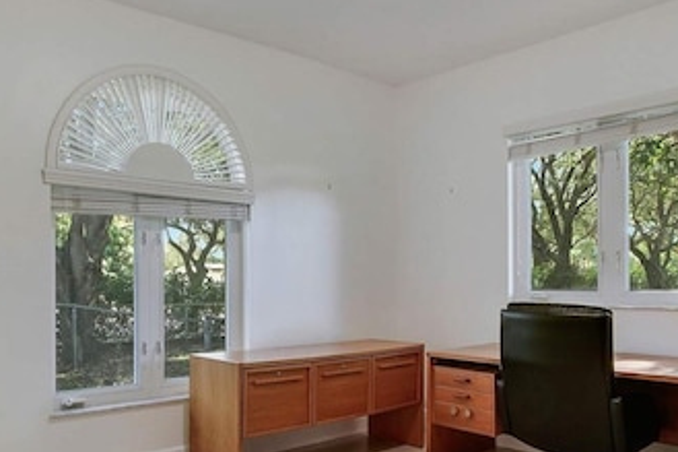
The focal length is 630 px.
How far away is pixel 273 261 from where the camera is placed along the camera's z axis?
417 cm

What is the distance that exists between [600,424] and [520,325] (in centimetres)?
56

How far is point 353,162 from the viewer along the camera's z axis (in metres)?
4.79

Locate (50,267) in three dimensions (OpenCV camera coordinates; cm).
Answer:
(-150, 22, 317)

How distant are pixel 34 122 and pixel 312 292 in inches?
81.6

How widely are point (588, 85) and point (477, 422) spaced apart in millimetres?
2123

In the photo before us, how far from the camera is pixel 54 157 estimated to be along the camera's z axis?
321cm

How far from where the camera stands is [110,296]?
346 cm

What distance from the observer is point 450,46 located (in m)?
4.28

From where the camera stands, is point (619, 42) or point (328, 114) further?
point (328, 114)

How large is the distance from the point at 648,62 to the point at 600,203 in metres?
0.81

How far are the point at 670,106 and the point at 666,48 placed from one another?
0.32m

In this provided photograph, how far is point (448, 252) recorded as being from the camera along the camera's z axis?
4613 mm

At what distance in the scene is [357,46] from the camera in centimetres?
426

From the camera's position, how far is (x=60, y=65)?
331 centimetres

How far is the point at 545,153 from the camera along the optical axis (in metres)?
4.20

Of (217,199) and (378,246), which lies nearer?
(217,199)

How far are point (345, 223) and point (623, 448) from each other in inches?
95.4

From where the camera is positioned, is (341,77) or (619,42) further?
(341,77)

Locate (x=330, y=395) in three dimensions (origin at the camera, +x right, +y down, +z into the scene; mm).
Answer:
(-54, 1003, 3651)

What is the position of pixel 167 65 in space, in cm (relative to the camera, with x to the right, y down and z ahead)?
(-101, -93, 373)
